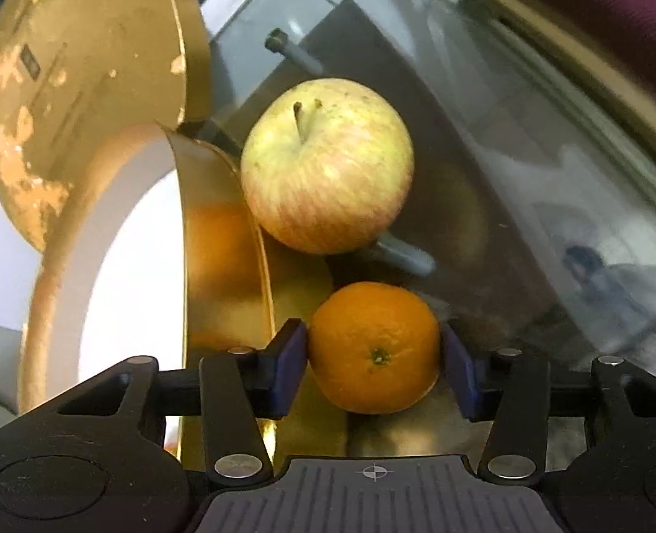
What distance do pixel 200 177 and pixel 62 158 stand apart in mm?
323

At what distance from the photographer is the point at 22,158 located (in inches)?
17.83

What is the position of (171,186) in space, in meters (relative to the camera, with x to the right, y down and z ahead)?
(-0.124, -0.060, 0.347)

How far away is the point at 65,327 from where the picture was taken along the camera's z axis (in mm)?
426

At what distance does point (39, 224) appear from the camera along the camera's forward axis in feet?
1.55

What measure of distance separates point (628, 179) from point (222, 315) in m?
0.19

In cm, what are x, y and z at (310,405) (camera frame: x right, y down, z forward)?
(-0.8, 5.9, 19.0)

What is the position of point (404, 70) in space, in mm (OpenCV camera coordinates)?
(55, -146, 323)

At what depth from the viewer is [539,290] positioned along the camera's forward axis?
0.703 feet

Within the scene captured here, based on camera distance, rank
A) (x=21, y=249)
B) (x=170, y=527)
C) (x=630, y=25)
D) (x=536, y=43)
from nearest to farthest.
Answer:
(x=170, y=527) → (x=630, y=25) → (x=536, y=43) → (x=21, y=249)

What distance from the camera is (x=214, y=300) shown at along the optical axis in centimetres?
17.3

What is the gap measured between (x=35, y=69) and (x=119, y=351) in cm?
32.0

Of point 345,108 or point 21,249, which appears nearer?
point 345,108

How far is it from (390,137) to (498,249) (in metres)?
0.10

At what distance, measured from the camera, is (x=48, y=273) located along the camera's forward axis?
1.340 ft

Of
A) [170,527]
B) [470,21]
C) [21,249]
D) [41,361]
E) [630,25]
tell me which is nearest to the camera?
[170,527]

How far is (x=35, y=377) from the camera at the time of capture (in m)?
0.40

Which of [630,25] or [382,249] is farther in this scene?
[382,249]

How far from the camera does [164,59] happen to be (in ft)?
1.13

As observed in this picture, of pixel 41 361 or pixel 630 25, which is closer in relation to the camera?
pixel 630 25

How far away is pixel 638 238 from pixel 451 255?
10.7 cm

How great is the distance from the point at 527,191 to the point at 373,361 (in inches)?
6.14

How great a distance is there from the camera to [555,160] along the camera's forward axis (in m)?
0.22
